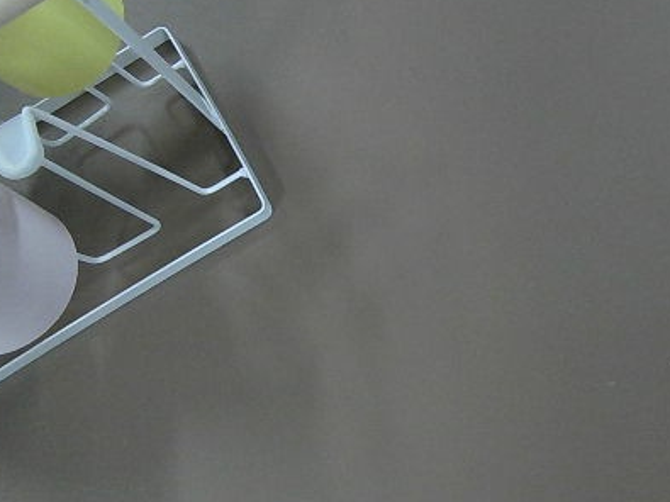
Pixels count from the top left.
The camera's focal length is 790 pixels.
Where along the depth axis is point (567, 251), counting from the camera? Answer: Depth: 0.413 meters.
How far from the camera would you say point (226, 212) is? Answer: Around 0.455 meters.
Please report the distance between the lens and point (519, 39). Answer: Roughly 0.440 meters.
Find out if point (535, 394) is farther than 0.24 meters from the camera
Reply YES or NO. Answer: YES
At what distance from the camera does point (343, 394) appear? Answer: Its depth is about 0.425 meters.
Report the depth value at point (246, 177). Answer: 0.454 meters, roughly.
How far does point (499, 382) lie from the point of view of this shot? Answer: Close to 0.409 meters.
